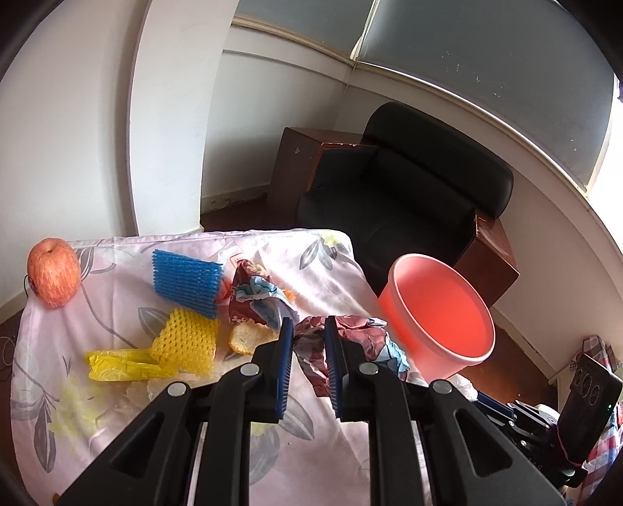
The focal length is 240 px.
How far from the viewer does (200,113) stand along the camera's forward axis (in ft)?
1.949

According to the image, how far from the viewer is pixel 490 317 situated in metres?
0.330

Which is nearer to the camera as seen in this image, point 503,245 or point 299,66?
point 503,245

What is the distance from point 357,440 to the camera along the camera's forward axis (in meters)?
0.187

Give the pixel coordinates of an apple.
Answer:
(53, 273)

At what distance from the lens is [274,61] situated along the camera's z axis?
80.7 cm

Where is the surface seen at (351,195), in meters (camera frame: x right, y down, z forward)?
(0.163, -0.267, 0.896)

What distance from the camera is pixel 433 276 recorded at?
16.55 inches

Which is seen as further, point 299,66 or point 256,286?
point 299,66

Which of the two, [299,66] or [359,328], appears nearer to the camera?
[359,328]

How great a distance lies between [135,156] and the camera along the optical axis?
527 millimetres

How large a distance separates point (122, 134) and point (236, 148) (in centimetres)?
61.5

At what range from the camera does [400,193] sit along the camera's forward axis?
1006 millimetres

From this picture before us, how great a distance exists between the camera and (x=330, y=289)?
1.068ft

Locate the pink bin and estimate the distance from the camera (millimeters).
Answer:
[440,323], 428 millimeters

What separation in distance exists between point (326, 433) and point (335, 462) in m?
0.032

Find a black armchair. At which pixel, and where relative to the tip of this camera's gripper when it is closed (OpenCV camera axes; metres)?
(409, 202), offset (0.452, -0.310, 0.862)

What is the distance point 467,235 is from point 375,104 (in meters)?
1.022

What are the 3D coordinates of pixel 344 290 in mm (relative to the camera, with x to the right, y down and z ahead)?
(50, 36, 332)

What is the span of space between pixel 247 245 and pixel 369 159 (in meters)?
0.916
